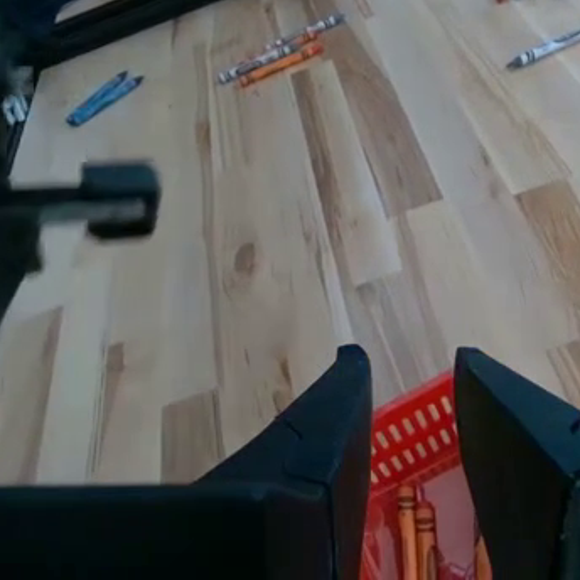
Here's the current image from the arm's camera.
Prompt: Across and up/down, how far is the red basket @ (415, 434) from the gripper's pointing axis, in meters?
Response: right 0.012 m, down 0.108 m

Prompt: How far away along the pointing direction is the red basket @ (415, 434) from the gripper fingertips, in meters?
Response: 0.124 m

